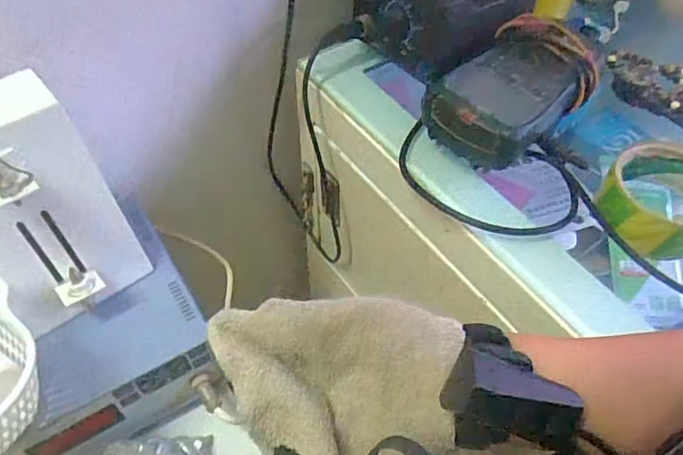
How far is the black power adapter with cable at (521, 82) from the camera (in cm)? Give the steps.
Edges: (441, 145), (580, 34)
Actual size ≈ 15.6 cm
Apparent size = sqrt((580 - 441)^2 + (145 - 34)^2) = 178 px
Focal length ≈ 560 px
Depth = focal length * actual size / apparent size = 560 * 15.6 / 178 = 49.1 cm
